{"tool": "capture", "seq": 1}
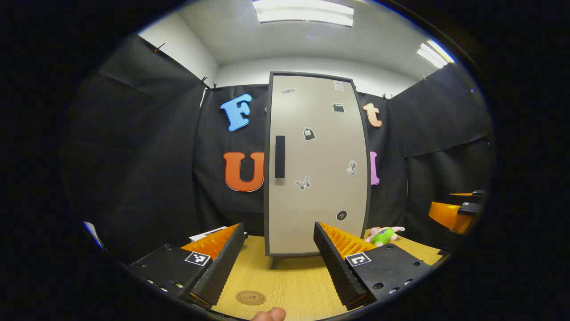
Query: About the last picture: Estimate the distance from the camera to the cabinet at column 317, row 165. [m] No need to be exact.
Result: ~0.47 m.
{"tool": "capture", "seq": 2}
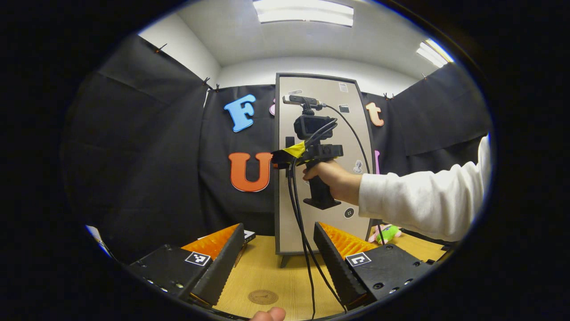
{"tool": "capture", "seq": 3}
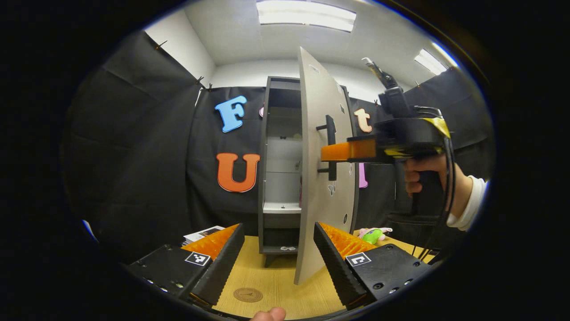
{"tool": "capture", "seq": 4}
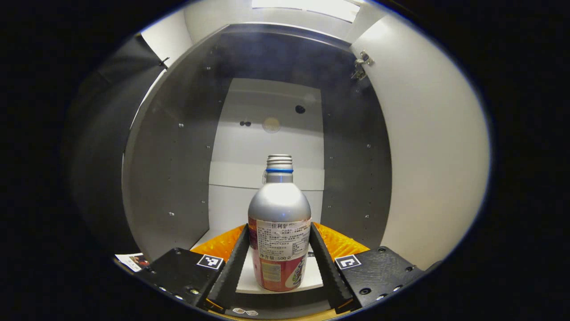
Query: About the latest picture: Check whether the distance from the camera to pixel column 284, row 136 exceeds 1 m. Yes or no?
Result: No.
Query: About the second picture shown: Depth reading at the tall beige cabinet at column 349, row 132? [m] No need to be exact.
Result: ~0.50 m.
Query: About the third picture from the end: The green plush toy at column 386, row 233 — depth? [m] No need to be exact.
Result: ~0.50 m.
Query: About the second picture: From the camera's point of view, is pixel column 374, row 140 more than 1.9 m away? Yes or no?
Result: No.
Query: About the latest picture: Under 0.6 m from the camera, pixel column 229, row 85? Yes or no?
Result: Yes.
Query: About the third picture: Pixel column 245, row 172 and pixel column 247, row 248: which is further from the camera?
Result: Pixel column 245, row 172.
